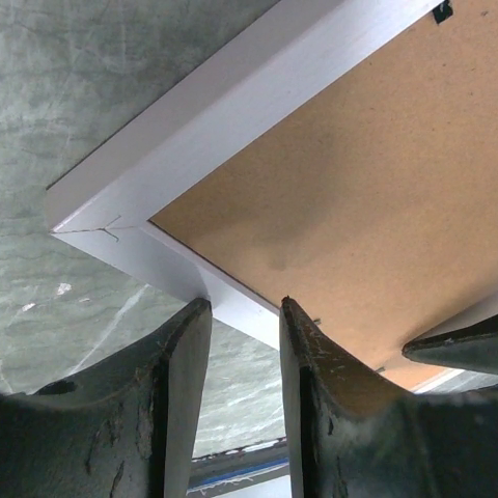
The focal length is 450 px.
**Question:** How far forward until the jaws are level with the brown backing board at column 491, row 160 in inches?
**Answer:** 1.8 inches

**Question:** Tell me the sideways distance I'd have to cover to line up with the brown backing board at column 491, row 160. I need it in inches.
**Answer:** 3.5 inches right

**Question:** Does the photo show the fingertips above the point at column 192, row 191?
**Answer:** no

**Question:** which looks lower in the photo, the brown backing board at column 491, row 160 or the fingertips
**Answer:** the fingertips

